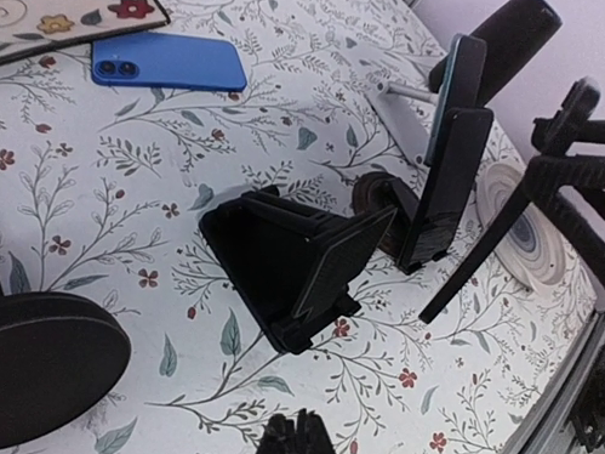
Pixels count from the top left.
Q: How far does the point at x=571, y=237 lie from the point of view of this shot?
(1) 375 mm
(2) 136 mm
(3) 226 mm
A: 2
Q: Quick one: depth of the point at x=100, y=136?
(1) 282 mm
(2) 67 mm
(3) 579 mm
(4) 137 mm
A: 1
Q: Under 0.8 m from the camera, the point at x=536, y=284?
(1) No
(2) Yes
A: 2
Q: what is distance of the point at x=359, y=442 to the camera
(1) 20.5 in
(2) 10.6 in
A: 2
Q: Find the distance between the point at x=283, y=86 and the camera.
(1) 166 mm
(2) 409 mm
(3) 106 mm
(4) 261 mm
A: 2
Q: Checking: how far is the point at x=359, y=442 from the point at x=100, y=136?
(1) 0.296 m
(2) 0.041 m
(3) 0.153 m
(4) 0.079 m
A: 1
